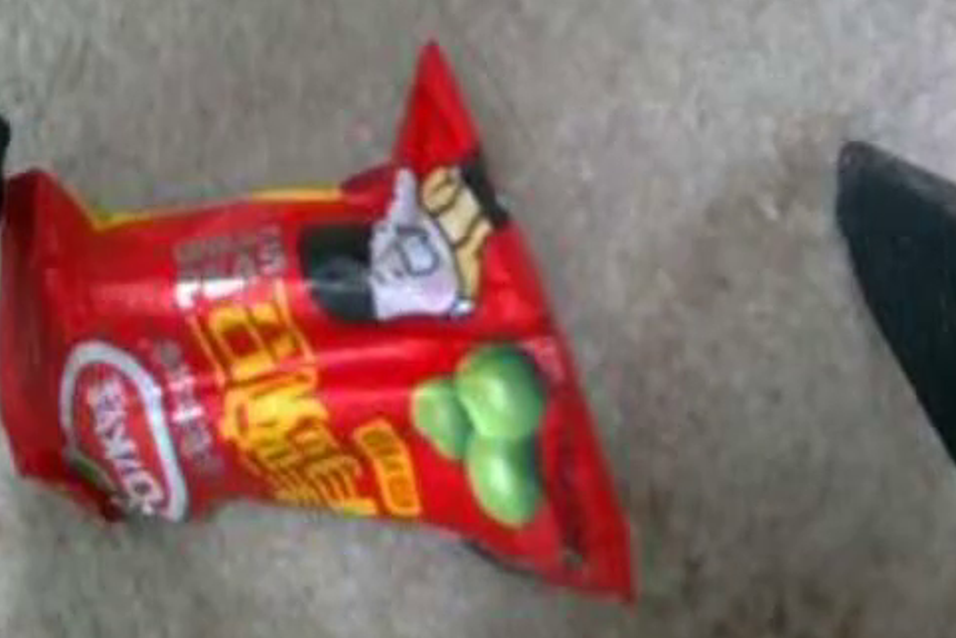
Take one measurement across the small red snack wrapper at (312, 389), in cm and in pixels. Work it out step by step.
True size ≈ 7.3 cm
Edge pixels: (34, 478), (553, 314)
Apparent size = √((553 − 34)² + (478 − 314)²) = 544 px
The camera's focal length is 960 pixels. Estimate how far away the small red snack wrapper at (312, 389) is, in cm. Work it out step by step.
Distance from the camera = focal length × true size / apparent size = 960 × 7.3 / 544 = 12.9 cm
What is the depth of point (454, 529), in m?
0.12
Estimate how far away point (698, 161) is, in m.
0.14
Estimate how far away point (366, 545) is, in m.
0.13
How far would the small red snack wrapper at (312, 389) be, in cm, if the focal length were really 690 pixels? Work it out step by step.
Distance from the camera = focal length × true size / apparent size = 690 × 7.3 / 544 = 9.3 cm
